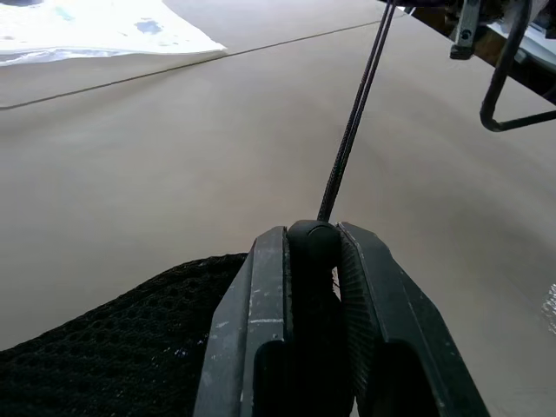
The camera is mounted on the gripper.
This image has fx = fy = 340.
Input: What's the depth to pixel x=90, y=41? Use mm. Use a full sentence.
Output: Seen from the camera, pixel x=90, y=41 lies at a depth of 209 millimeters.
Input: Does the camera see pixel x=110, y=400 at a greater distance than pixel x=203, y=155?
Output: No.
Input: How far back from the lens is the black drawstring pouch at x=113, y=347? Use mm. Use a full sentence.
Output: Relative to the camera, the black drawstring pouch at x=113, y=347 sits at a depth of 74 millimeters.
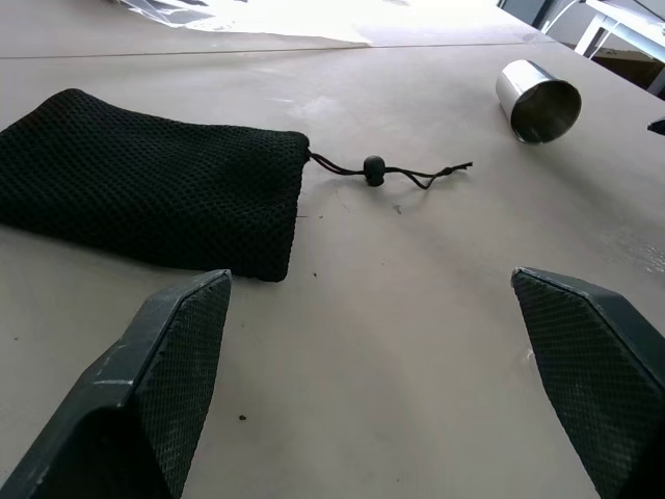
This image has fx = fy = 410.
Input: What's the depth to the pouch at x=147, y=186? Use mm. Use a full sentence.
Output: Seen from the camera, the pouch at x=147, y=186 lies at a depth of 174 millimeters.
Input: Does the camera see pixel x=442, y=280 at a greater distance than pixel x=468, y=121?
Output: No.
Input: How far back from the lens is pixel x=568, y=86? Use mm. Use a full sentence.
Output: Relative to the camera, pixel x=568, y=86 sits at a depth of 333 millimeters.
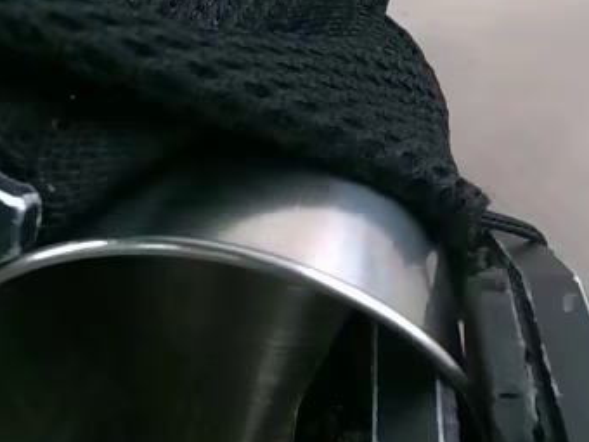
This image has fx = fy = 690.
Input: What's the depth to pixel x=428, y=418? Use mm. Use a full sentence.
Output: Seen from the camera, pixel x=428, y=418 lies at a depth of 59 millimeters.
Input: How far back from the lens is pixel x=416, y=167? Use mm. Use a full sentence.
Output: Relative to the camera, pixel x=416, y=167 sits at a depth of 65 millimeters.
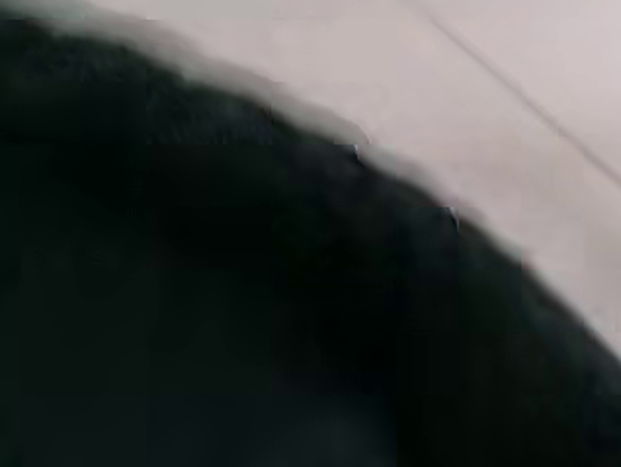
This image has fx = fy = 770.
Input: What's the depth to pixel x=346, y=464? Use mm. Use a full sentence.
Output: Seen from the camera, pixel x=346, y=464 lies at a depth of 88 millimeters.
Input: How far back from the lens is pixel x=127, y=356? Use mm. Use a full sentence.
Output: Relative to the camera, pixel x=127, y=356 sits at a depth of 92 millimeters.
